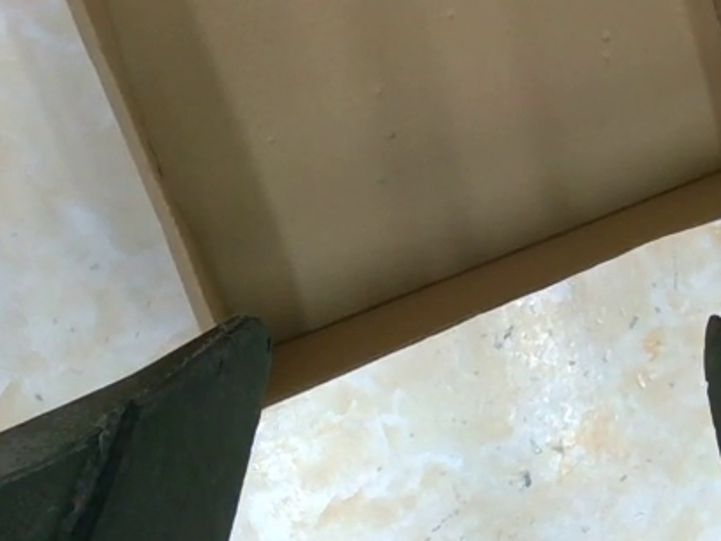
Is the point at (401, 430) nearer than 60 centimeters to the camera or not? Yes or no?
yes
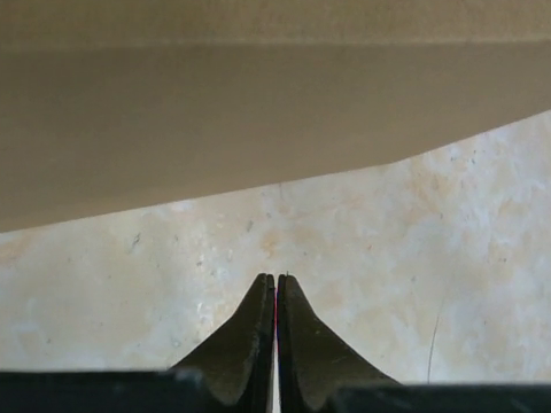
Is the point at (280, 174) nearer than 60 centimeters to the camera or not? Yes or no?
yes
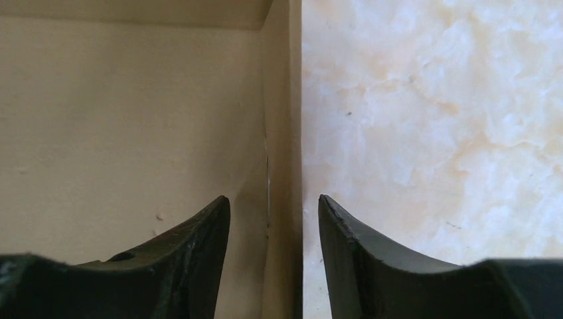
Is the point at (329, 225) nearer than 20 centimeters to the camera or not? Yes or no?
yes
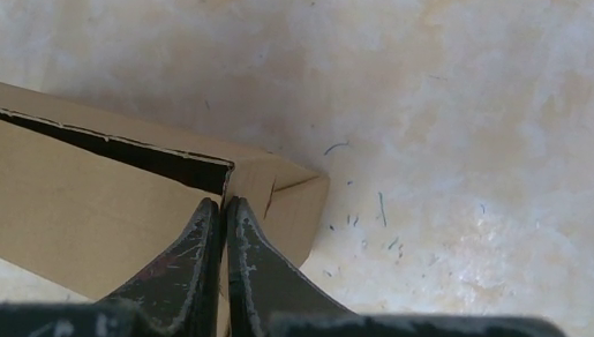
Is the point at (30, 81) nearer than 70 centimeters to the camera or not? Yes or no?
yes
